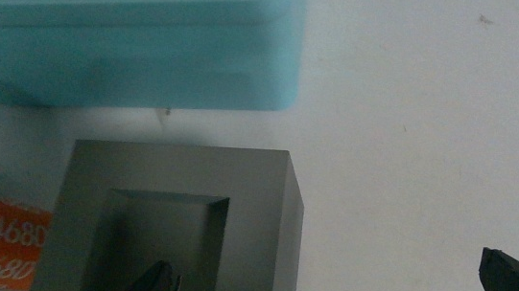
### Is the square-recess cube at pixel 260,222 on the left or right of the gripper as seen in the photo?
left

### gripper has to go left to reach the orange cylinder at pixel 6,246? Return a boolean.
true

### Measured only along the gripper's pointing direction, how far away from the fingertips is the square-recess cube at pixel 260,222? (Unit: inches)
approx. 1.5 inches

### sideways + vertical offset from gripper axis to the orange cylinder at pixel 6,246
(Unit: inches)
left by 5.5 inches and down by 1.9 inches

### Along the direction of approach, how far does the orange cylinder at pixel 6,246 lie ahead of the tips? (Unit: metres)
approx. 0.064 metres

